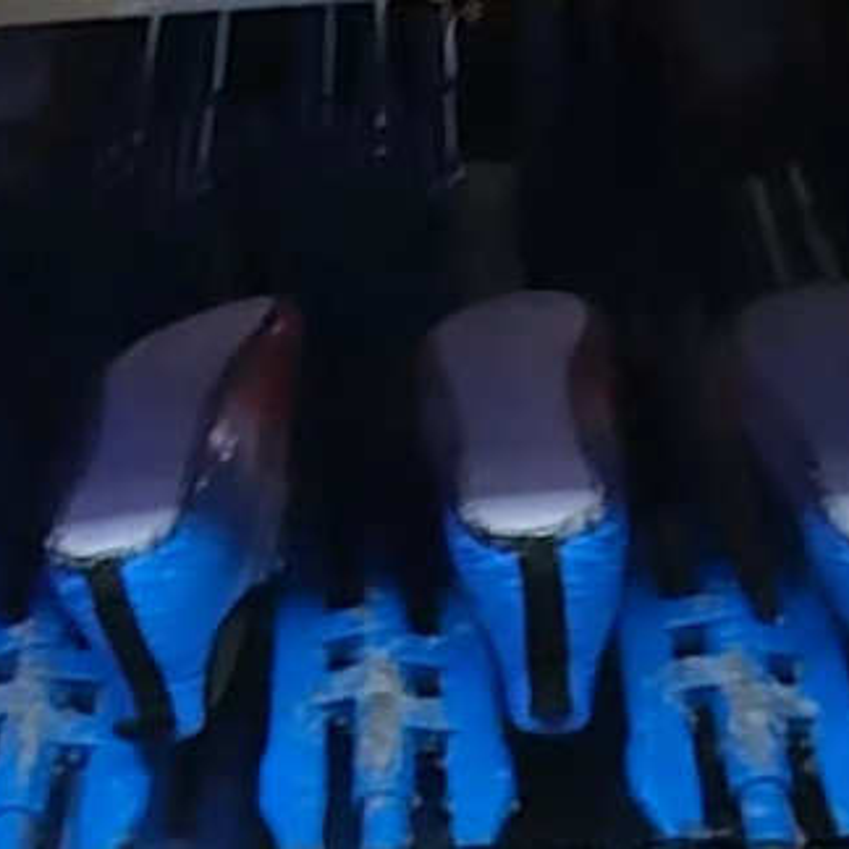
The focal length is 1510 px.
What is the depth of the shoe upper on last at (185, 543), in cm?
63.3
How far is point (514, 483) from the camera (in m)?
0.58
